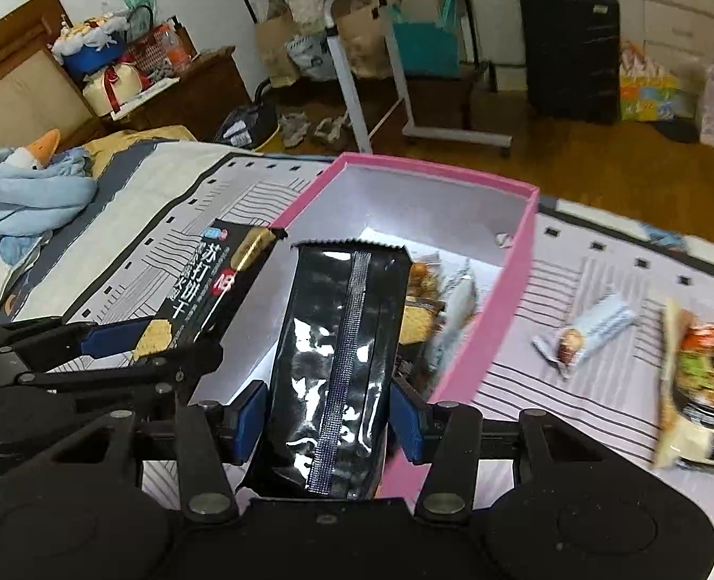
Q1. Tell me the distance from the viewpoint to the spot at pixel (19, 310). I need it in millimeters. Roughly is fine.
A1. 578 mm.

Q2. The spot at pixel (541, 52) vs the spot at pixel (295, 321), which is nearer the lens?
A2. Closer: the spot at pixel (295, 321)

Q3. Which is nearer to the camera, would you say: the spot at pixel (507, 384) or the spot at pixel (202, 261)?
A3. Pretty sure it's the spot at pixel (202, 261).

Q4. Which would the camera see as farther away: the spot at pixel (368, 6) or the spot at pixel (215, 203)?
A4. It would be the spot at pixel (368, 6).

